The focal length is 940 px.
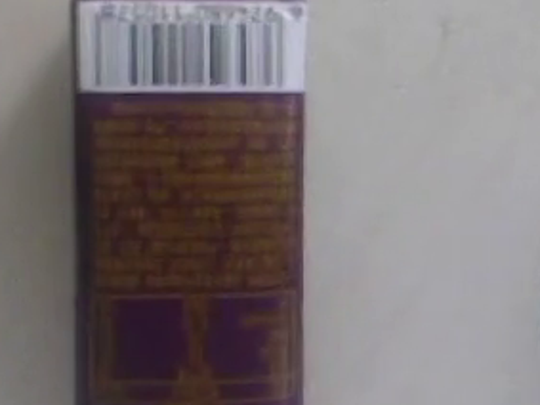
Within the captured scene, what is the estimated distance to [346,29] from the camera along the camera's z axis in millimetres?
179

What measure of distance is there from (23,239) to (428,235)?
78 millimetres

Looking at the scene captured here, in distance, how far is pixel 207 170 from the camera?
0.399 feet

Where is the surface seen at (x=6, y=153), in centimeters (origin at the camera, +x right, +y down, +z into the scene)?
(-4.9, -0.9, 17.4)

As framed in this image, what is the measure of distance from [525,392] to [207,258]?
42 mm

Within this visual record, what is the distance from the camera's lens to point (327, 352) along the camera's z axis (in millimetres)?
187

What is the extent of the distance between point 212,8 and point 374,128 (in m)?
0.07

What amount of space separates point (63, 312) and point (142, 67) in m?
0.07

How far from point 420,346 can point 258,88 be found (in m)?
0.09

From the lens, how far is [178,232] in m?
0.12

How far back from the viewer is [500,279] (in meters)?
0.19

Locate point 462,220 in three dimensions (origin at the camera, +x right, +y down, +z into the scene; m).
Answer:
(0.037, 0.003, 0.187)

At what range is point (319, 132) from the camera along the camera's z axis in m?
0.18

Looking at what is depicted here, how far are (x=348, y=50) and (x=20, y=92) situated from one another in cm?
6.3

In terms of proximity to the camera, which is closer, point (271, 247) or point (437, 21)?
point (271, 247)

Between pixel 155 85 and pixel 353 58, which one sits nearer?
pixel 155 85

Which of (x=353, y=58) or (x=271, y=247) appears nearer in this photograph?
(x=271, y=247)

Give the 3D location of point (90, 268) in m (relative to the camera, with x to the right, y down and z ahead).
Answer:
(-0.023, 0.009, 0.122)

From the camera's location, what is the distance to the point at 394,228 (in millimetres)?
185

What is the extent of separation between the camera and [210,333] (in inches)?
4.89

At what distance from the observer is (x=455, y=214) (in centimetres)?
18.6
